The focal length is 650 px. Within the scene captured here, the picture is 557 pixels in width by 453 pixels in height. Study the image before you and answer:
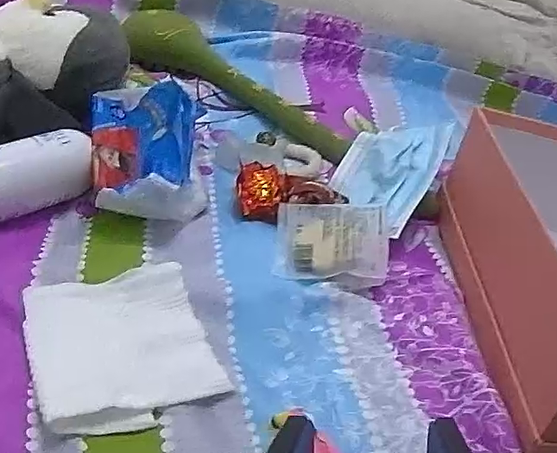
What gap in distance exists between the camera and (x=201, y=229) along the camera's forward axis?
527 mm

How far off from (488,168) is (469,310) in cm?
11.9

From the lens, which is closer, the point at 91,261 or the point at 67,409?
the point at 67,409

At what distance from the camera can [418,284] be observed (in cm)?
50.5

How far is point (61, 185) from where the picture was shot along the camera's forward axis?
510mm

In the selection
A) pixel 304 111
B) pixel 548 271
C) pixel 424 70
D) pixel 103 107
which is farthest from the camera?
pixel 424 70

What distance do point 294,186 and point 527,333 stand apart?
9.53 inches

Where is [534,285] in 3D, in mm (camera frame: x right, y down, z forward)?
(170, 38, 407)

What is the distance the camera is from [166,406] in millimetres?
378

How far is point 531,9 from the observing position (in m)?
1.09

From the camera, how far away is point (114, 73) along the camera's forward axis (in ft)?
1.96

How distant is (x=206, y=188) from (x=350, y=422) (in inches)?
10.19

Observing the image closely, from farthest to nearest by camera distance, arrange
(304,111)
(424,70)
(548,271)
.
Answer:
(424,70), (304,111), (548,271)

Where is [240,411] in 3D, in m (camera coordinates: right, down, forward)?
(-0.025, 0.113, 0.388)

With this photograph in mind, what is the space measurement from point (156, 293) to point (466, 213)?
0.27 meters

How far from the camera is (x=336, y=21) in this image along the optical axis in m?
0.84

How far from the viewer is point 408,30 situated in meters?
0.87

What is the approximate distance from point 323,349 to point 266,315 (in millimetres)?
47

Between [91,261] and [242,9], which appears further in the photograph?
[242,9]

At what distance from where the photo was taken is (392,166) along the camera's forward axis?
61.2 centimetres

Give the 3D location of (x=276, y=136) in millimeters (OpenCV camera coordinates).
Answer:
(-3, -95, 675)

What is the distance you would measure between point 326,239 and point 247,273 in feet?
0.23

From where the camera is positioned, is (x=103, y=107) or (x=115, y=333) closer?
(x=115, y=333)
